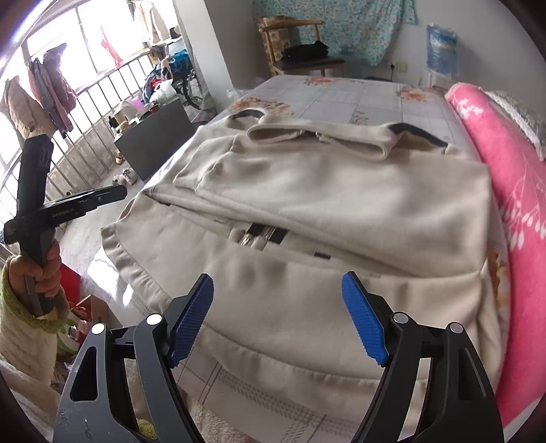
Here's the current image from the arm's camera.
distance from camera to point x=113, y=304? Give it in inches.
8.3 inches
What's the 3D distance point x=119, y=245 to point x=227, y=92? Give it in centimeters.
165.8 centimeters
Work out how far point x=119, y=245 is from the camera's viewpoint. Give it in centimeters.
23.9 centimeters
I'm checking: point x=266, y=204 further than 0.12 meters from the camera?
yes
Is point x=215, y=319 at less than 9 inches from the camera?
yes
